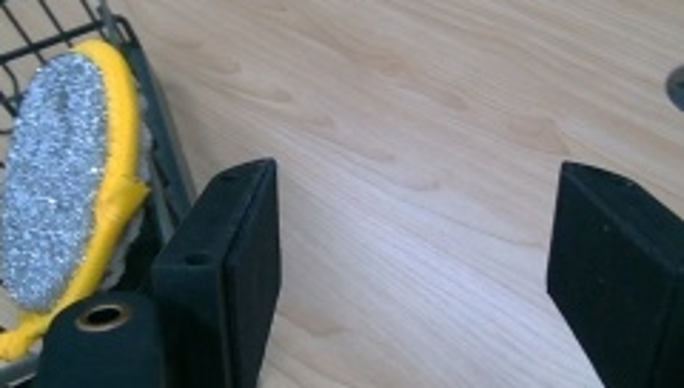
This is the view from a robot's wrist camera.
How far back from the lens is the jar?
I can't answer that: there isn't a jar in the photo.

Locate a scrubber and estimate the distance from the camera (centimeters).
<55, 181>, 24.0 cm

